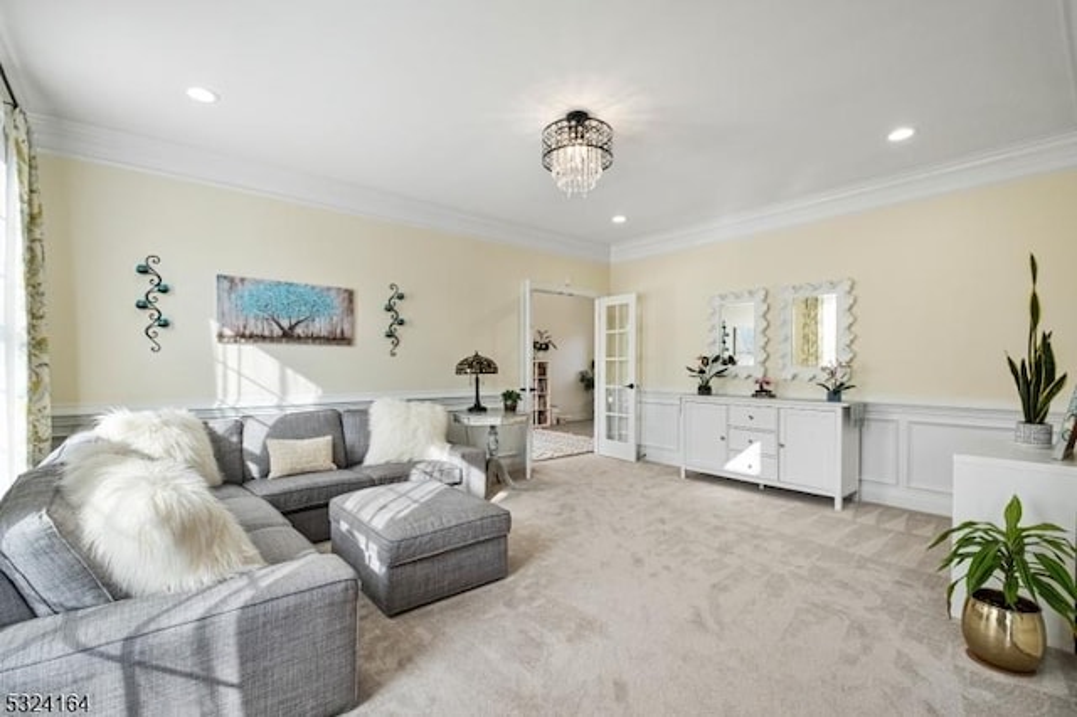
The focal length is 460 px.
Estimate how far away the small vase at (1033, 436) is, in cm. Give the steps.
Opposite edges: (1014, 433), (1053, 436)
True span ≈ 20.3 cm
Apparent span = √((1053 − 1014)² + (436 − 433)²) = 39 px
Depth = focal length × true span / apparent span = 460 × 20.3 / 39 = 239.4 cm
